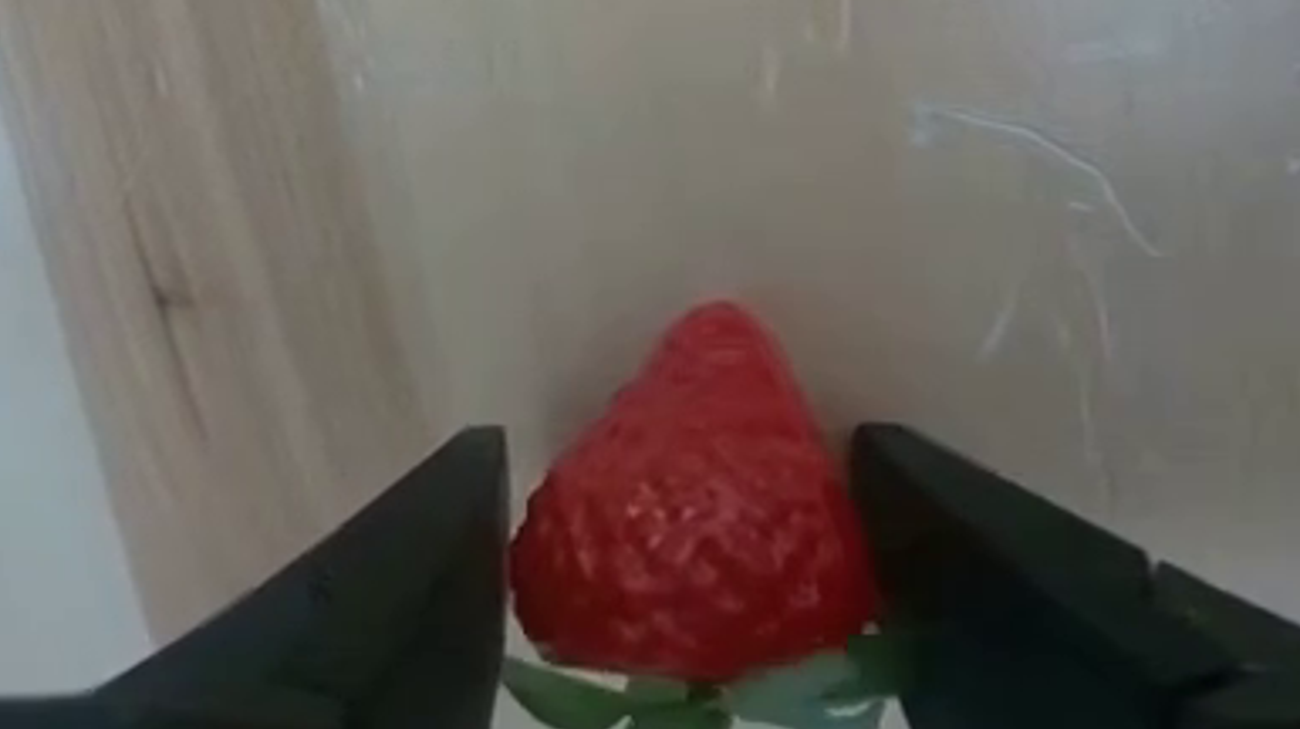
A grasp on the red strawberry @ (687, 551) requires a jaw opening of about 2.9 centimeters.
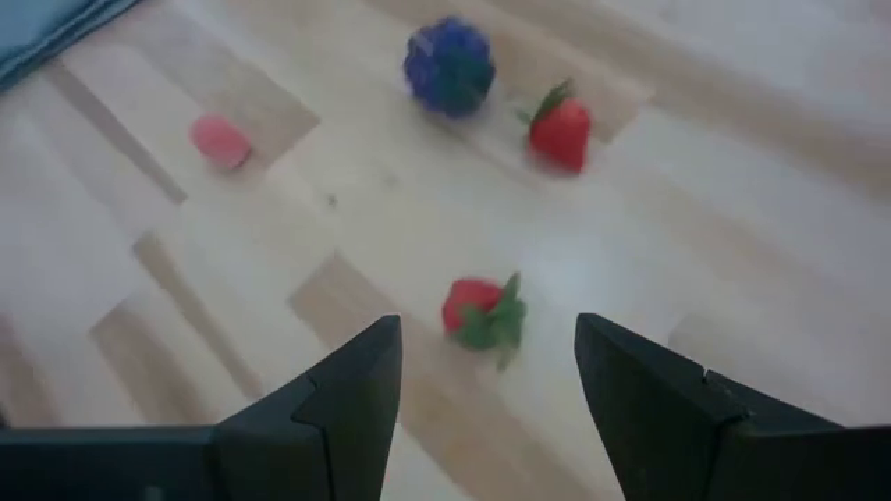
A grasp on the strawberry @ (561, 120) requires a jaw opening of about 2.8 centimeters.
